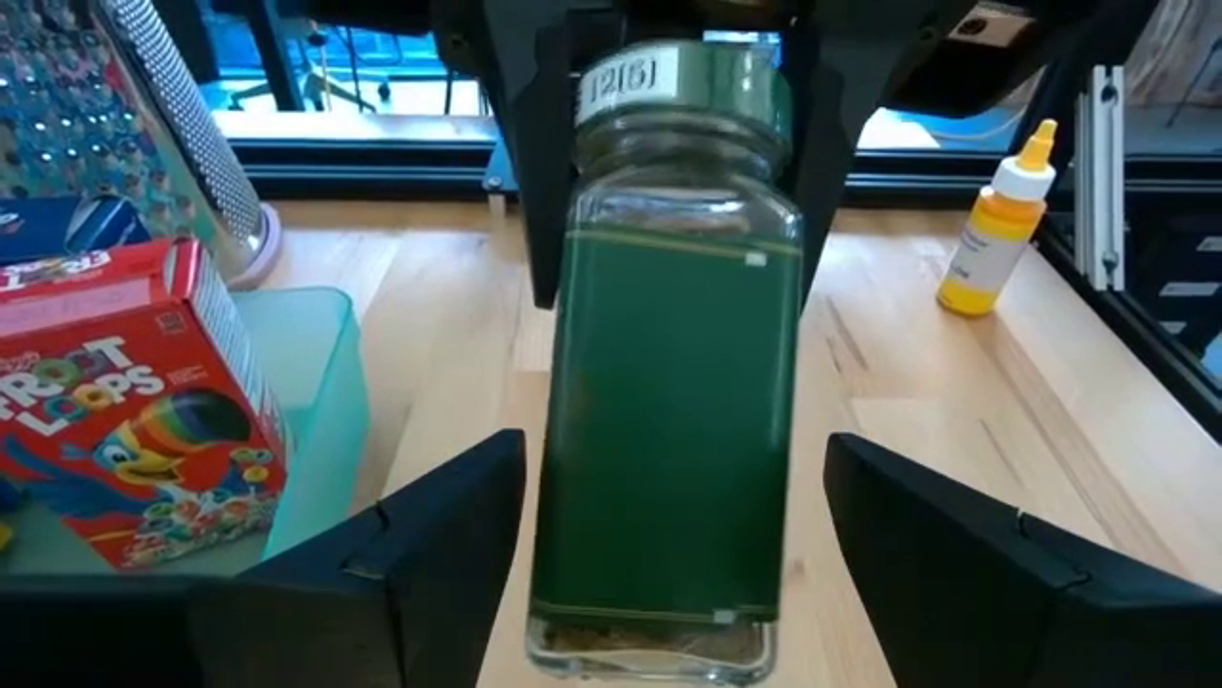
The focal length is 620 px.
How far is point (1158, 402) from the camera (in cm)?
34.2
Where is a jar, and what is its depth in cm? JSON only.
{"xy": [659, 532], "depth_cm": 9.8}
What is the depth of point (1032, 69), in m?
0.154
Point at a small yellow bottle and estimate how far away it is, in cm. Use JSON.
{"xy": [1007, 211], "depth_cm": 34.8}
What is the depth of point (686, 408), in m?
0.099
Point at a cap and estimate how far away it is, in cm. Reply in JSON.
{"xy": [715, 77], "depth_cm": 10.5}
